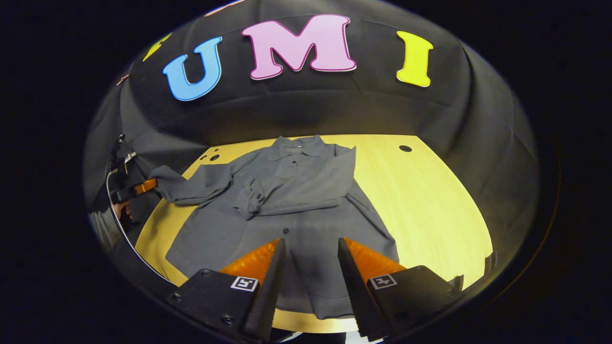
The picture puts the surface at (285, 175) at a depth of 45.9 centimeters.
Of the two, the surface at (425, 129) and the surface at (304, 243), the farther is the surface at (425, 129).
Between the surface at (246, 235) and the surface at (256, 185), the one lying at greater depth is the surface at (256, 185).
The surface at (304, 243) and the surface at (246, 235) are 12.9 centimeters apart.
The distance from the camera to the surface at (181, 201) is 37.6 centimeters.
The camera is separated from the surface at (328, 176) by 36.6 centimeters.
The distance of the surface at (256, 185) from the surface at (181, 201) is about 29.7 centimeters.
